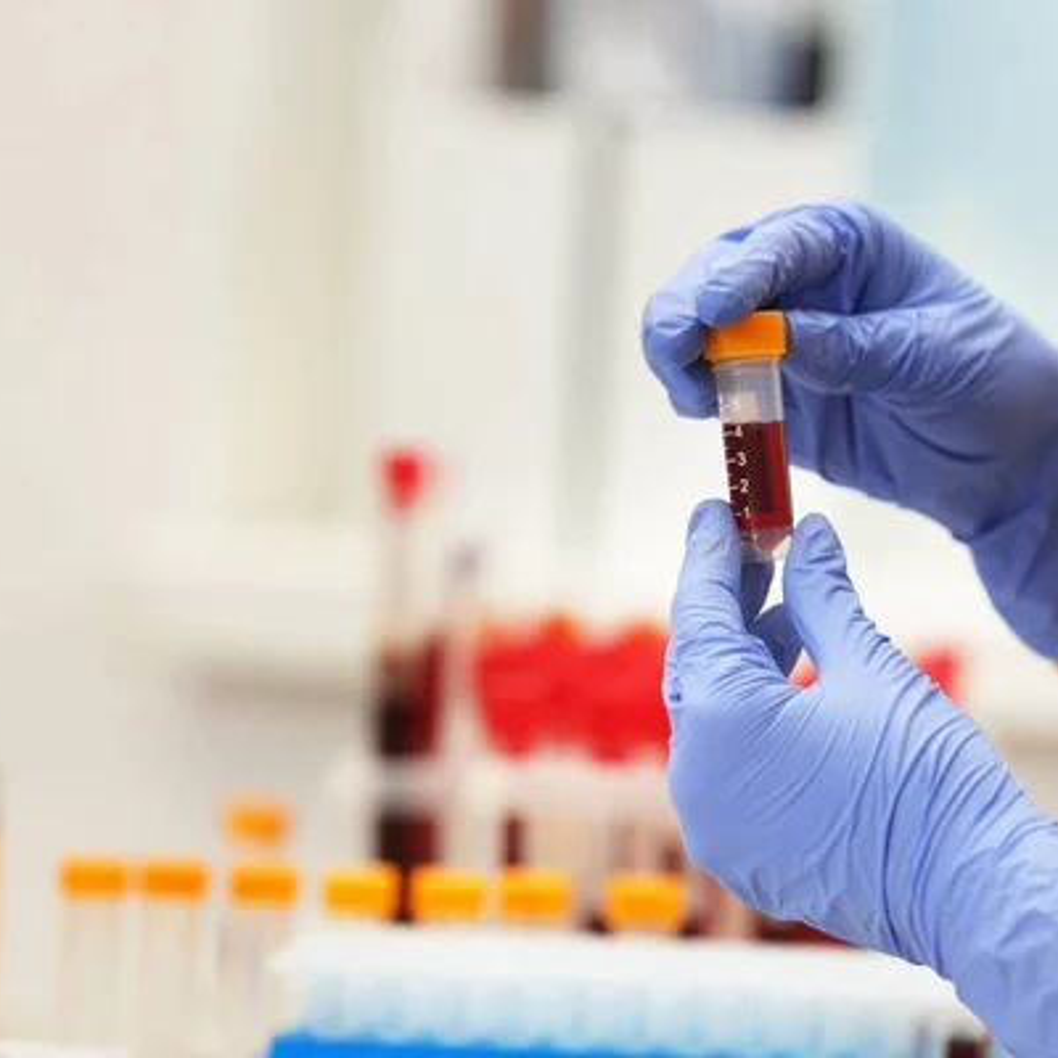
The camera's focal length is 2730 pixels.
distance from camera to the clear plastic tube at pixel (x=755, y=429)? No need to be exact. 629 millimeters
Longest visible extent of the blood collection tube at pixel (x=403, y=681)? No need to be exact. 141 millimeters
How far does the clear plastic tube at pixel (x=755, y=429) extend at its longest? No need to be exact. 56 millimeters
How far away does the blood collection tube at pixel (x=403, y=681) sit from the point where this was shot? No need to be exact. 828 millimeters
